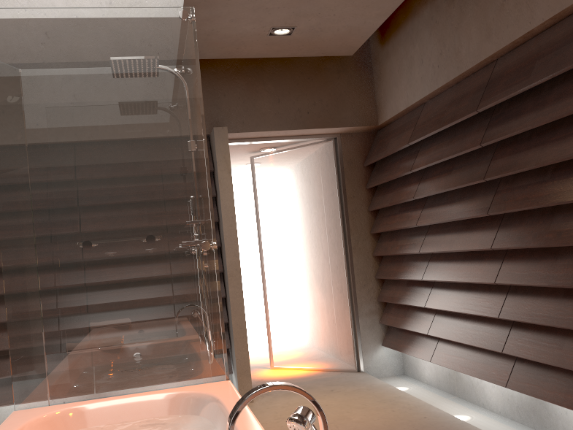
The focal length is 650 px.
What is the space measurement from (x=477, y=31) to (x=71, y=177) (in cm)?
231

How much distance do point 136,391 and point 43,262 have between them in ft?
2.24

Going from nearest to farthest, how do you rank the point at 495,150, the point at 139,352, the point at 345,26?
1. the point at 139,352
2. the point at 495,150
3. the point at 345,26

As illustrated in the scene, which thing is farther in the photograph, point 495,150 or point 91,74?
point 495,150

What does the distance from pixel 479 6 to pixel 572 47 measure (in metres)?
0.91

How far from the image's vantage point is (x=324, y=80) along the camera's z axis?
5183 mm

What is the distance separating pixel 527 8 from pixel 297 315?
338 cm

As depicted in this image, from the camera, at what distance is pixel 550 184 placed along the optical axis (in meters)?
3.01

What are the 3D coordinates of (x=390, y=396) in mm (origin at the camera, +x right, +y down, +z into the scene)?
(711, 1238, 4350)

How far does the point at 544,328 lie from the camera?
3200mm

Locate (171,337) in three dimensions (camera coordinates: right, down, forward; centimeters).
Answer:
(-51, 54, 287)

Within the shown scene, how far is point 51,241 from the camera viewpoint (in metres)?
2.80

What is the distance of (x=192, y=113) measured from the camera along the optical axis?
296cm

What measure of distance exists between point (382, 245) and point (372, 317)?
0.62 metres

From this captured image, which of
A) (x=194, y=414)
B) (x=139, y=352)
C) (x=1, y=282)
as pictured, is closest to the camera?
(x=194, y=414)

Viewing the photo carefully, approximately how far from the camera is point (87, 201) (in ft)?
9.33

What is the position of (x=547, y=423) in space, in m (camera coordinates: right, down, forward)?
(1.40, 1.12, 3.39)

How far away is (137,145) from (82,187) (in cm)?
30

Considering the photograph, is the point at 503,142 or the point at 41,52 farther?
the point at 503,142

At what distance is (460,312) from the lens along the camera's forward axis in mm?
3905

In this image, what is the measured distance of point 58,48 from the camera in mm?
2870

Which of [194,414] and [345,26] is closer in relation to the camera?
[194,414]

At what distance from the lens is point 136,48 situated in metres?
2.94
